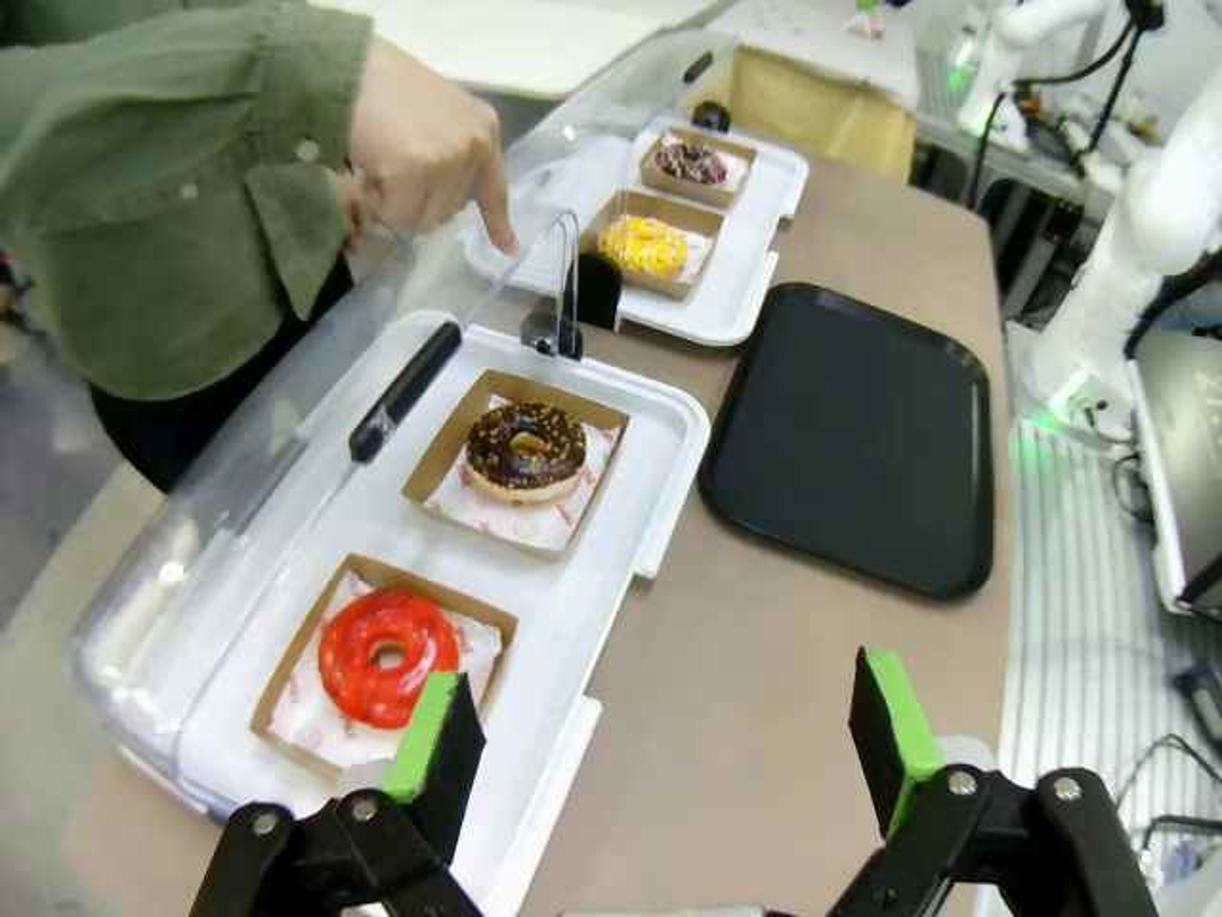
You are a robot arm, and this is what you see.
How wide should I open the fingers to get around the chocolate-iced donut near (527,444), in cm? Around 9.0 cm
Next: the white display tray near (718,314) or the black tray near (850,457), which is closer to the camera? The black tray
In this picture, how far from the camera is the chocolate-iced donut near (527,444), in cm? Around 52.8 cm
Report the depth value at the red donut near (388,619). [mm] Around 421 mm
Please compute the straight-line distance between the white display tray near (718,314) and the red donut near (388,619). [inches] Around 17.5 in
